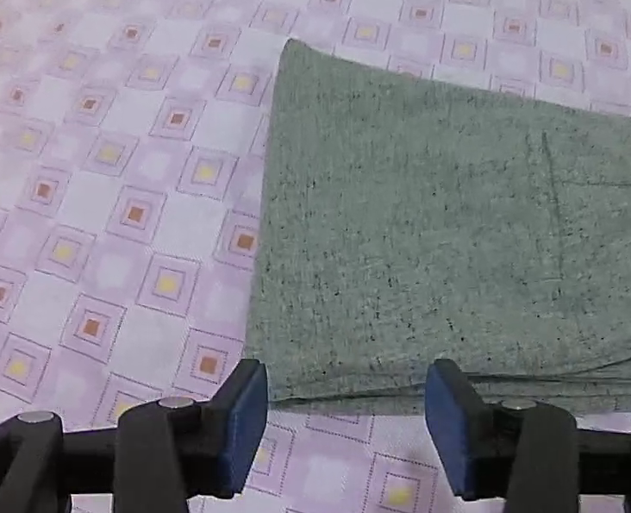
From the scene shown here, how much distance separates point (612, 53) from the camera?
484 mm

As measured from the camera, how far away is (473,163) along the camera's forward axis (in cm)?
37.9

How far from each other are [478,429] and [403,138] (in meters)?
0.31

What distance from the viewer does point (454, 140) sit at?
0.39m

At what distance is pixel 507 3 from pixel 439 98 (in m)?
0.18

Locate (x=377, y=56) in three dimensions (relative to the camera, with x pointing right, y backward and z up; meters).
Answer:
(0.048, -0.490, 0.155)

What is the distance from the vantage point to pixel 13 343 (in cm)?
38.0

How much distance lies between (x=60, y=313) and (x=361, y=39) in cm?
30.9

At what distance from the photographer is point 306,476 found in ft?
1.10

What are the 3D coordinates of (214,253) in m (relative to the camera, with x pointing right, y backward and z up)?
(-0.063, -0.405, 0.001)

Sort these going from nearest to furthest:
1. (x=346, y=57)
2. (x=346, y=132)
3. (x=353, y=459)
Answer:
1. (x=353, y=459)
2. (x=346, y=132)
3. (x=346, y=57)

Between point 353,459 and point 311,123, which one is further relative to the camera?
point 311,123

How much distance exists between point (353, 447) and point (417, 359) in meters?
0.06

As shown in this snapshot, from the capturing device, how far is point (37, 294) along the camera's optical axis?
1.303ft

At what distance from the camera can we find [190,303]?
1.277 feet

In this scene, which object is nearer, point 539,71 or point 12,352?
point 12,352

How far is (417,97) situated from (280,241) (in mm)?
137

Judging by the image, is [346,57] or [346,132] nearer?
[346,132]

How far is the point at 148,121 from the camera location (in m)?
0.47

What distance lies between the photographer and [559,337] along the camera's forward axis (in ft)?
1.06

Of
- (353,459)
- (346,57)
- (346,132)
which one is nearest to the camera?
(353,459)

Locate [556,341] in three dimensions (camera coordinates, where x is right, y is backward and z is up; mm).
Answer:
(125, -323, -45)

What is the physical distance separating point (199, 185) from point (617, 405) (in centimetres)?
29.8
